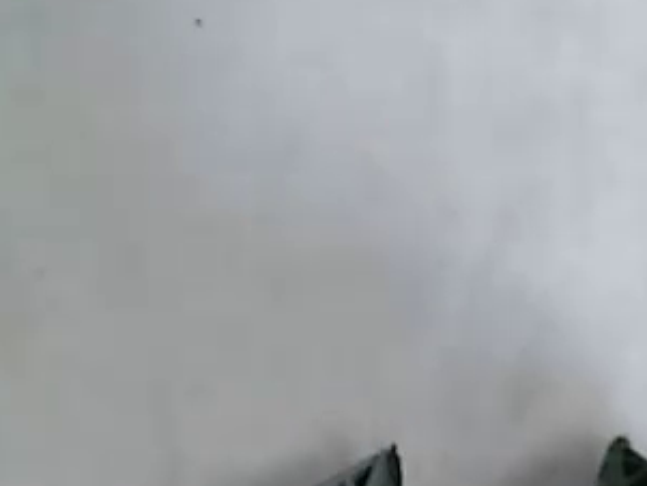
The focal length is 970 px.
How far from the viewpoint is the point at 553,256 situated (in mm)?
125

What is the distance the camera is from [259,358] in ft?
0.438

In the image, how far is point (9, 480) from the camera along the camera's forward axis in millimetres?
140

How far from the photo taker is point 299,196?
132 mm

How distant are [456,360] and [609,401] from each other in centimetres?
2.1

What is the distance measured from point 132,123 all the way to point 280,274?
0.029 metres

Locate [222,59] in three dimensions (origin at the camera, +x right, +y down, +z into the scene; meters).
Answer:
(-0.013, -0.024, 0.135)

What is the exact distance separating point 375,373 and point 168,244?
0.033 m

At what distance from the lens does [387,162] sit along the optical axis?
5.12 inches

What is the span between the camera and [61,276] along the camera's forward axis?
139 millimetres

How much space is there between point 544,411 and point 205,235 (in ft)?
0.169

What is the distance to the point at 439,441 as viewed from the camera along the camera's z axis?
128 millimetres

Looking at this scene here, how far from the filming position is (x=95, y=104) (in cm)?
13.9

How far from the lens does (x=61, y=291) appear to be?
13.9 cm

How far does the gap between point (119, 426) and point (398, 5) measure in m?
0.068

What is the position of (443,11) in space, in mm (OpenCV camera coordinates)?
(16, -30, 129)

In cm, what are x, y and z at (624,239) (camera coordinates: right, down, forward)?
(3.9, -0.1, 12.3)

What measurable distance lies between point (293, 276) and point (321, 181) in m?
0.013
